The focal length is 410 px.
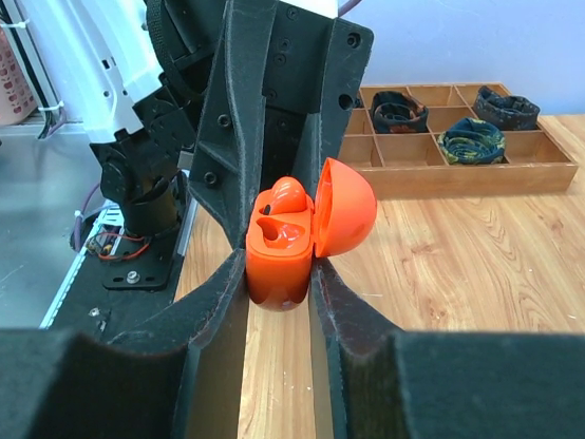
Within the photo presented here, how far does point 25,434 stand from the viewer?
0.100 feet

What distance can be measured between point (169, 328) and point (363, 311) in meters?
0.041

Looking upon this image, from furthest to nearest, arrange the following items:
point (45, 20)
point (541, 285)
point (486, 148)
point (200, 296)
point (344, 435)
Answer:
1. point (486, 148)
2. point (541, 285)
3. point (45, 20)
4. point (200, 296)
5. point (344, 435)

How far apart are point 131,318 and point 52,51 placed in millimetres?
265

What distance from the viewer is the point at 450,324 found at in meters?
0.409

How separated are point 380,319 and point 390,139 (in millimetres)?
539

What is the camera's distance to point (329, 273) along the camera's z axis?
0.393 ft

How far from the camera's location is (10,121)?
71.9cm

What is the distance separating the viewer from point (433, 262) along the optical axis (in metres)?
0.472

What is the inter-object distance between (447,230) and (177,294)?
330 millimetres

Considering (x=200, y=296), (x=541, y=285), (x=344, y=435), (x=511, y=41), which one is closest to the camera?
(x=344, y=435)

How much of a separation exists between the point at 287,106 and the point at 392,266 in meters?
0.306

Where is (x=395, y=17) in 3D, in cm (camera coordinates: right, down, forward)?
(16.8, -33.0, 65.4)

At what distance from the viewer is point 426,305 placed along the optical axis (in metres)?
0.428

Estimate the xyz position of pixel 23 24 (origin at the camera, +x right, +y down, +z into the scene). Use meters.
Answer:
(-0.408, -0.296, 0.614)

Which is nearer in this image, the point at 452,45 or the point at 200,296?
the point at 200,296

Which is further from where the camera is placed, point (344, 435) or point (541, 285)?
point (541, 285)

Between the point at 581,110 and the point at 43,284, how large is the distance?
3.038 ft

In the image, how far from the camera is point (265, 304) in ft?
0.406

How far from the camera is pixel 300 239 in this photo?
123 millimetres

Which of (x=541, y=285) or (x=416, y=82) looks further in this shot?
(x=416, y=82)

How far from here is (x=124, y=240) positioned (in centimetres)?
49.9

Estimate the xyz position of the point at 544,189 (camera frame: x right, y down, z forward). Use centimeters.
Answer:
(34.6, -4.1, 55.4)
